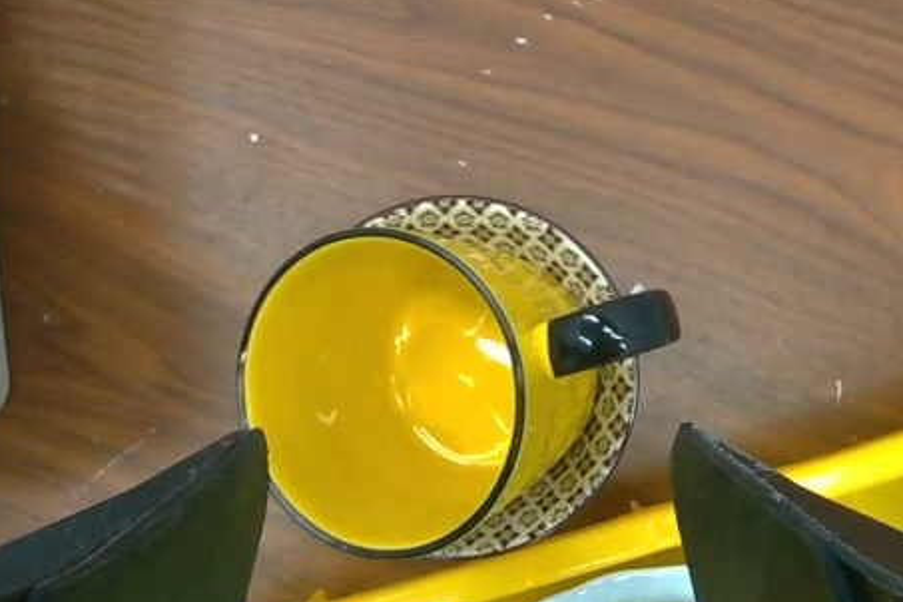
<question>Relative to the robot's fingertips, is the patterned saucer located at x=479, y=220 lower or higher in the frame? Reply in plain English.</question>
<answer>The patterned saucer located at x=479, y=220 is higher in the frame.</answer>
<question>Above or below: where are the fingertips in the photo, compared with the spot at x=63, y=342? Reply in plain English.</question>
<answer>In the photo, the fingertips are below the spot at x=63, y=342.</answer>
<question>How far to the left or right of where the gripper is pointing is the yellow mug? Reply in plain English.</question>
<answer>My estimate is 0.8 inches to the left.</answer>
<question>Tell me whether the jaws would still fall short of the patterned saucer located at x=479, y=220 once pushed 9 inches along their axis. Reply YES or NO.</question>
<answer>NO</answer>
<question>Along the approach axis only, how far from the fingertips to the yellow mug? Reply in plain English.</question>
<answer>It's 3.8 inches.</answer>
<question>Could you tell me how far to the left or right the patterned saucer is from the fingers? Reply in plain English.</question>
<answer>It's 0.1 inches to the right.</answer>
